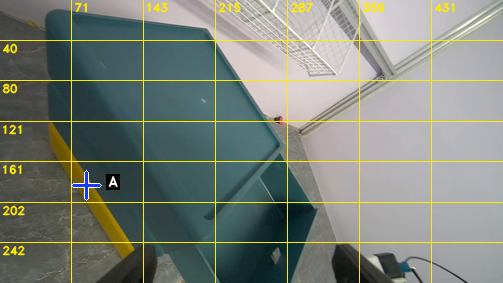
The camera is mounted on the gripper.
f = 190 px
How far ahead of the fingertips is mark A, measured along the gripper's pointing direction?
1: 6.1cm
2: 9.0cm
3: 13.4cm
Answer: 3
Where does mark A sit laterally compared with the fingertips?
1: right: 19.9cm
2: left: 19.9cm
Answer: 2
